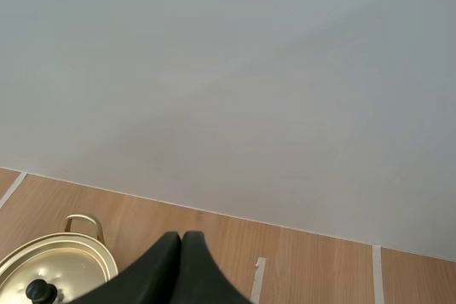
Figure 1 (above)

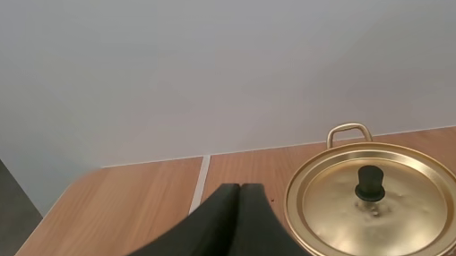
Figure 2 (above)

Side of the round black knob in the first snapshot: left.
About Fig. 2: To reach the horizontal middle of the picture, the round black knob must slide left.
